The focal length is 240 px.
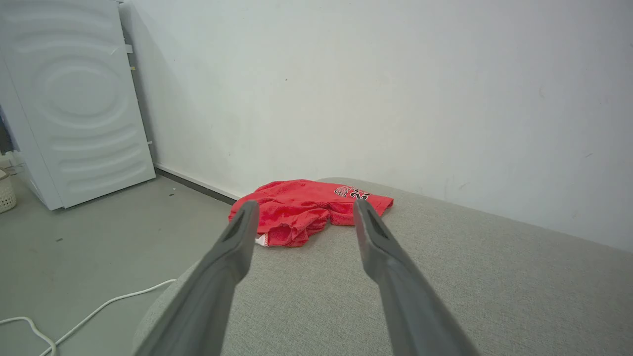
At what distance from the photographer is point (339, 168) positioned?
0.78 meters

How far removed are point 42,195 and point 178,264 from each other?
704mm

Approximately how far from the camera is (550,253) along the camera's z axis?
0.33m

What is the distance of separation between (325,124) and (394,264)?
702mm

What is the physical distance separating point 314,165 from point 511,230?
0.56 m

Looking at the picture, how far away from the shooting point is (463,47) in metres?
0.51

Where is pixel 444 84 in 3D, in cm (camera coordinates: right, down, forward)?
(29.8, -19.9, 55.0)

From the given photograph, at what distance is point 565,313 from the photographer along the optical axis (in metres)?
0.24

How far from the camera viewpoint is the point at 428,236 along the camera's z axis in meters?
0.36

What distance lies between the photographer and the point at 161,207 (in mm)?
1112

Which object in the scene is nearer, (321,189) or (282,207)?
(282,207)

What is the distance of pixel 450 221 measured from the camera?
0.40 m

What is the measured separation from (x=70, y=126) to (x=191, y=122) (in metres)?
0.46

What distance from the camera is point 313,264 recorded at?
0.32 m

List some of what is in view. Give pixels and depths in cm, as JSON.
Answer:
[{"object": "white appliance", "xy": [74, 98], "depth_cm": 92.7}, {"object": "garment", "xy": [301, 209], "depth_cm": 38.4}]

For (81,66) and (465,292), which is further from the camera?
(81,66)

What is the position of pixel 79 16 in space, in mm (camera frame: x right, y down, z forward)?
(-875, -582, 853)

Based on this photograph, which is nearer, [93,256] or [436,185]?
[436,185]
